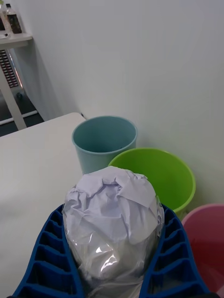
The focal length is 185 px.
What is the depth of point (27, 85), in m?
2.56
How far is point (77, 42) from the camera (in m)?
0.74
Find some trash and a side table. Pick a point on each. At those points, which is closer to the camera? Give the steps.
Trash: pixel (112, 219), depth: about 9.1 cm
Side table: pixel (11, 42), depth: about 139.0 cm
Depths: 9.1 < 139.0
Closer: trash
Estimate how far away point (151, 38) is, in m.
0.41
